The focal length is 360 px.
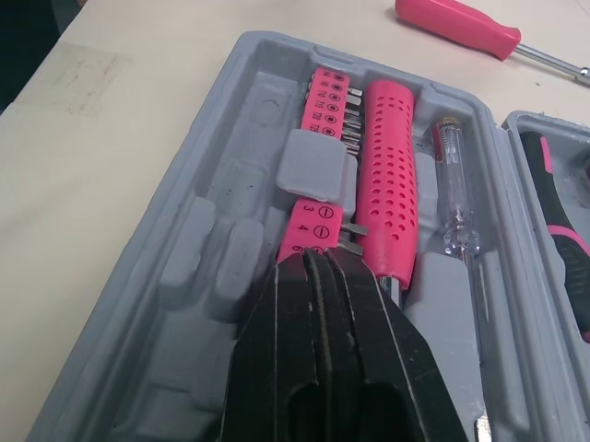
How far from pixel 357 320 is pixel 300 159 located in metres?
0.07

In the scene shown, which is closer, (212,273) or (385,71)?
(212,273)

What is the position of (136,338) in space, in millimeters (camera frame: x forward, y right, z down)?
(84, -38, 28)

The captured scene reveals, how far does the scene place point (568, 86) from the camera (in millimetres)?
230

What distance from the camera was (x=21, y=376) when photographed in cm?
8.5

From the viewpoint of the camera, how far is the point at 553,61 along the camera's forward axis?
0.24 m

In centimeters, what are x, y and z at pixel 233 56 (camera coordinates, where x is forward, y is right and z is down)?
(15.2, -2.7, -6.8)

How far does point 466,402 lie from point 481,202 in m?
0.07

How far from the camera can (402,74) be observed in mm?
161

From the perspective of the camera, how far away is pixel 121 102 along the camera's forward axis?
0.14 m

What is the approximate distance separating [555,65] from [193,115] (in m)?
0.24

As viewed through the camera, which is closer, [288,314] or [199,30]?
[288,314]

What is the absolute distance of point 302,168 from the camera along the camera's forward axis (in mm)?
119

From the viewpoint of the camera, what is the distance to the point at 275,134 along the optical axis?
0.462ft

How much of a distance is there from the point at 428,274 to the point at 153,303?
0.08 m

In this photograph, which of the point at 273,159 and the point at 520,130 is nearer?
the point at 273,159

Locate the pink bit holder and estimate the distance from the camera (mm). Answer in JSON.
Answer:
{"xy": [313, 236], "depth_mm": 108}

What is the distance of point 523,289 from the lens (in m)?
0.11
